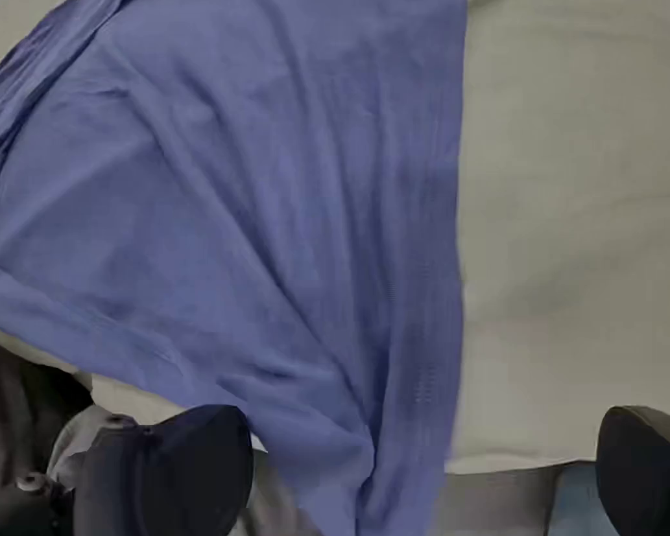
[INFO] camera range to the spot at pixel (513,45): 221 mm.
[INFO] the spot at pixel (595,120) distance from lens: 189 mm.
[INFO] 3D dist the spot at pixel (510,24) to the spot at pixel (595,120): 114 mm.
